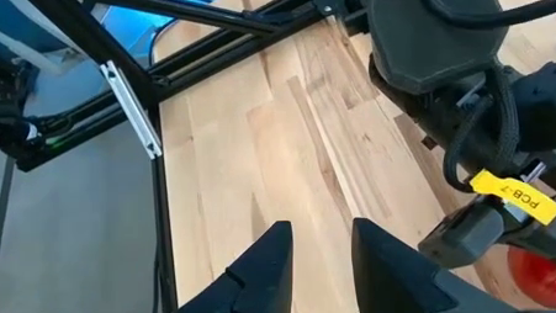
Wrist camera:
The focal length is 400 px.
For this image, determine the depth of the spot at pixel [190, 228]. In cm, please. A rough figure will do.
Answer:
52
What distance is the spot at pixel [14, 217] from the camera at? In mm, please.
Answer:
2004
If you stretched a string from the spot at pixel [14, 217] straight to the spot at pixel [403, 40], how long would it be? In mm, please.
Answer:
2310
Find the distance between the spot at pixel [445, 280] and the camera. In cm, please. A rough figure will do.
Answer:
7
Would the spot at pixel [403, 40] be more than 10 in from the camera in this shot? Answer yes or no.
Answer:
no
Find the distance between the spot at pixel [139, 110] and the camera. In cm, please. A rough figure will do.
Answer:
61
